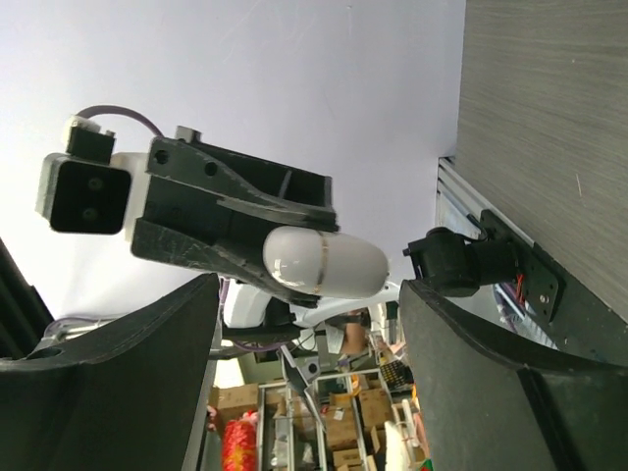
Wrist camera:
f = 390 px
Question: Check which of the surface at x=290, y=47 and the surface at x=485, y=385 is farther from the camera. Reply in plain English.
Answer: Looks like the surface at x=290, y=47.

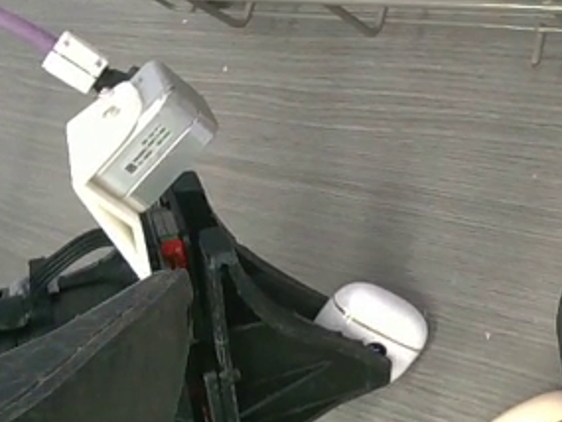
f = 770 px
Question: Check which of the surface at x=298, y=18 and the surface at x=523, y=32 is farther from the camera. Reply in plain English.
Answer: Looks like the surface at x=298, y=18.

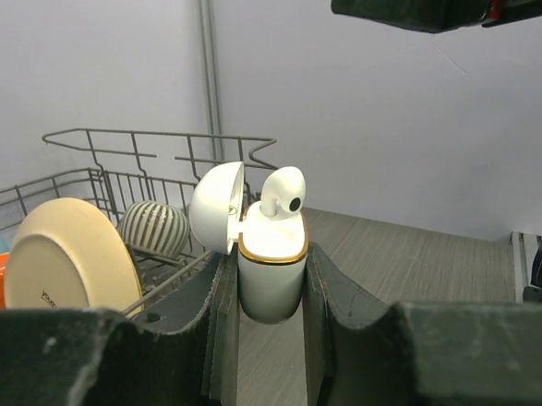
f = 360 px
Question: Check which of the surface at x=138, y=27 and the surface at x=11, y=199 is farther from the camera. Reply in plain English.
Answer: Looks like the surface at x=138, y=27.

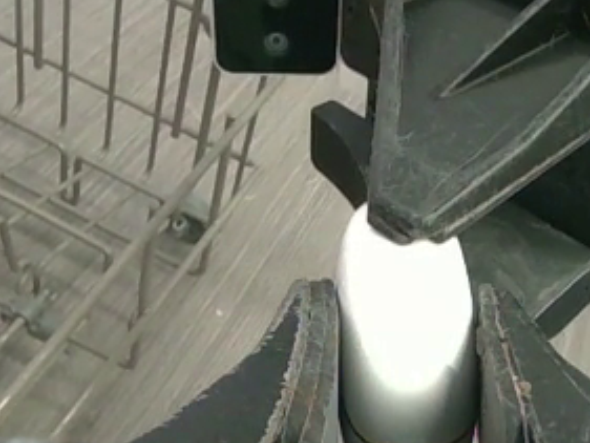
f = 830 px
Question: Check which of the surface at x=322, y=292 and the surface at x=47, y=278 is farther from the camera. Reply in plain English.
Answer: Looks like the surface at x=47, y=278.

